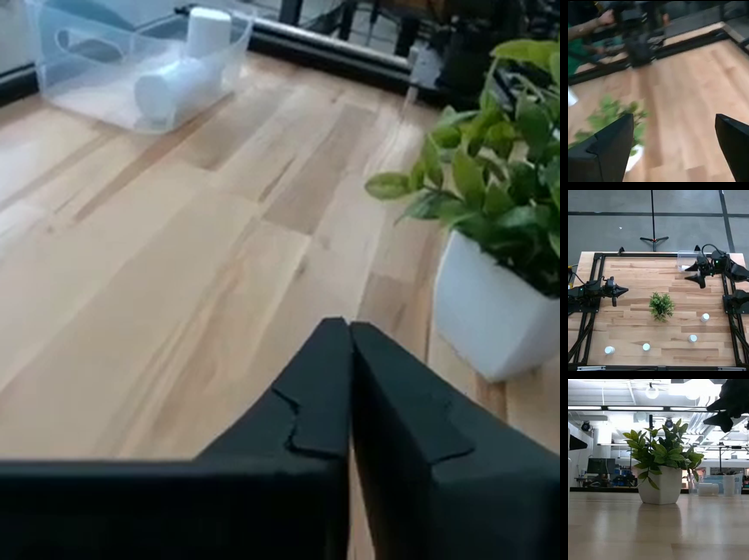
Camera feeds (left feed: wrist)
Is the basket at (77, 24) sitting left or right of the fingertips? left
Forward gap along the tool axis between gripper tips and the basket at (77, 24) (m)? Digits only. 0.385
